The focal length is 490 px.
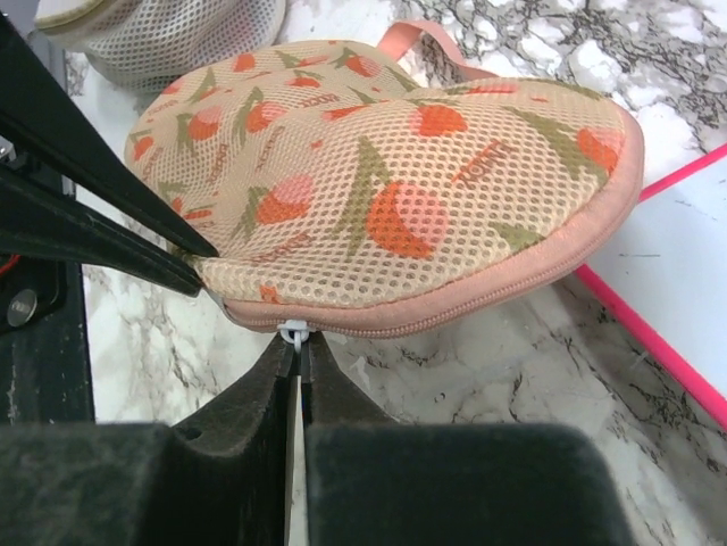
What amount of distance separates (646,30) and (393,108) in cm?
21.1

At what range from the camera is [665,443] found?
20.9cm

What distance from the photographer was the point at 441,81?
32.0cm

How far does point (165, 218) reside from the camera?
0.419 feet

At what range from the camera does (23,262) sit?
0.374m

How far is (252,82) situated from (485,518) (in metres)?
0.217

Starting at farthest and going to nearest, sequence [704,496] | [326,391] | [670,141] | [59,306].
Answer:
[59,306] > [670,141] > [704,496] > [326,391]

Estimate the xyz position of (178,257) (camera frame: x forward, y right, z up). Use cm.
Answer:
(14.5, -5.6, 0.5)

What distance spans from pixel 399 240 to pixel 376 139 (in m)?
0.040

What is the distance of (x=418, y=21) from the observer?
339mm

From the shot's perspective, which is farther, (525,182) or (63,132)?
(525,182)

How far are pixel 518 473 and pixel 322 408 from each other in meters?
0.055

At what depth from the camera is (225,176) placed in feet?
0.595

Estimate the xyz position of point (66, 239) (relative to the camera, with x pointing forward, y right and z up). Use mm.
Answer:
(109, -69, 8)

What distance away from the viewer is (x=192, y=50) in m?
0.344

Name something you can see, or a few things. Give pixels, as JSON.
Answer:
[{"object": "white mesh pouch", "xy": [166, 34]}]

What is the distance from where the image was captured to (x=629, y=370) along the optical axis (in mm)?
224

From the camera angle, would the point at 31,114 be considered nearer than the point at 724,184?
Yes
